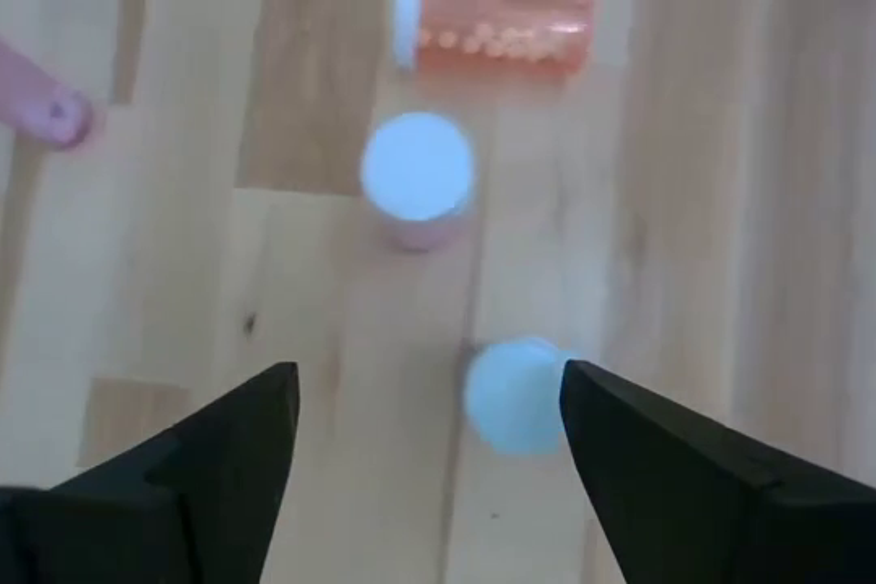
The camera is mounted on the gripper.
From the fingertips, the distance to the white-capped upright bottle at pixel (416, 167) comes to 50 millimeters.
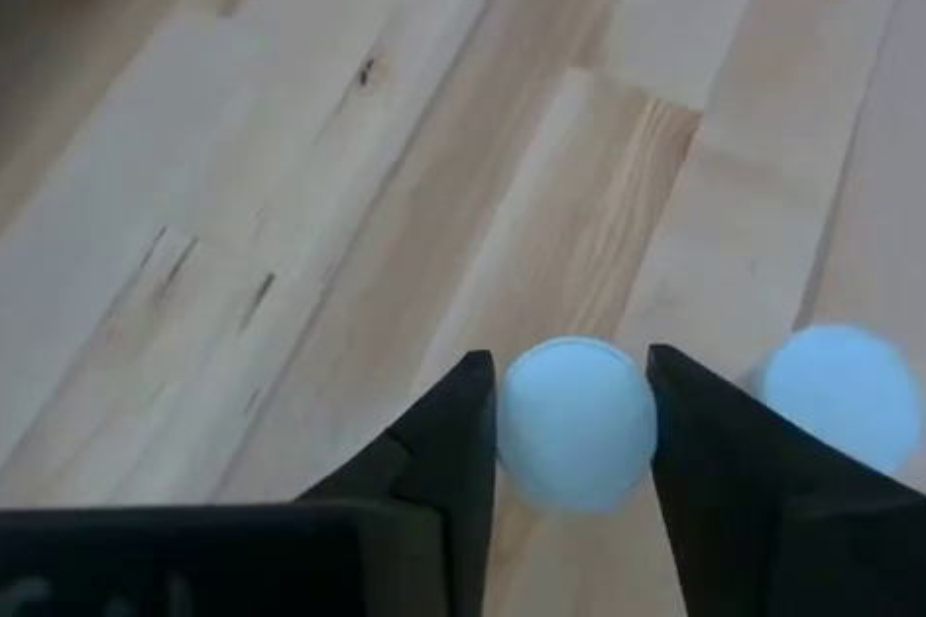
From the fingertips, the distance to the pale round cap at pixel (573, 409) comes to 12 millimeters.
